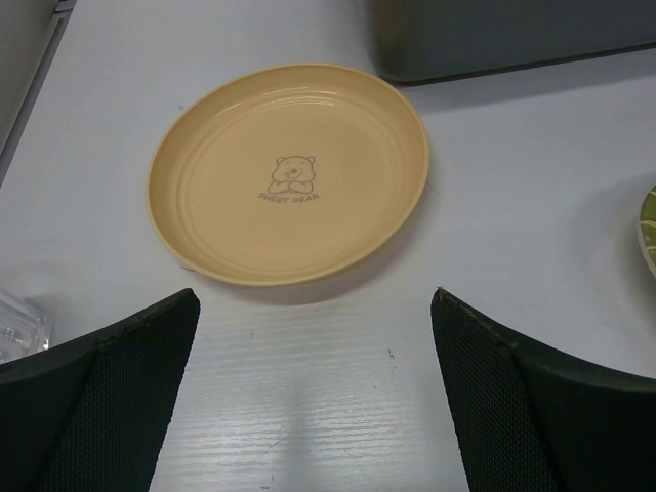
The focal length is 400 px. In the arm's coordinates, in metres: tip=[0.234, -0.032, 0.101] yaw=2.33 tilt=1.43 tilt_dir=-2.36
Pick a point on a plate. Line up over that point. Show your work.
Plate: at (294, 168)
Spot straight below the gripper: (335, 365)
Gap right in the image ≈ -0.030 m
Gap up in the image ≈ 0.144 m
Image right, in the arm's axes = (cos(yaw), sin(yaw)) = (cos(2.33), sin(2.33)) = (-0.688, 0.725)
Image up, in the arm's axes = (-sin(yaw), cos(yaw)) = (-0.725, -0.688)
Move = gap right × image right + gap up × image up = -0.030 × (-0.688, 0.725) + 0.144 × (-0.725, -0.688) = (-0.084, -0.121) m
Target = tip + move = (0.234, -0.032) + (-0.084, -0.121) = (0.150, -0.153) m
Length of the move = √((-0.084)² + (-0.121)²) = 0.147 m
Already lined up (within 0.02 m)? 0.147 ≥ 0.02, so no
